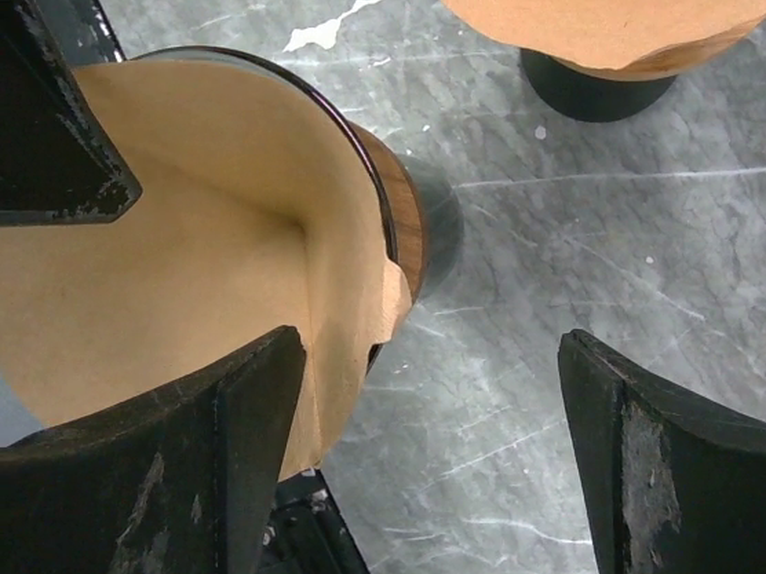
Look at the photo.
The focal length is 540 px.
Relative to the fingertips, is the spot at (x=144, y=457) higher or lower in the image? Lower.
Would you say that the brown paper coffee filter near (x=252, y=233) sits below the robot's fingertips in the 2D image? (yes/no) No.
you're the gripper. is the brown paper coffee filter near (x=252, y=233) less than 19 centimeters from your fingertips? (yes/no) Yes.
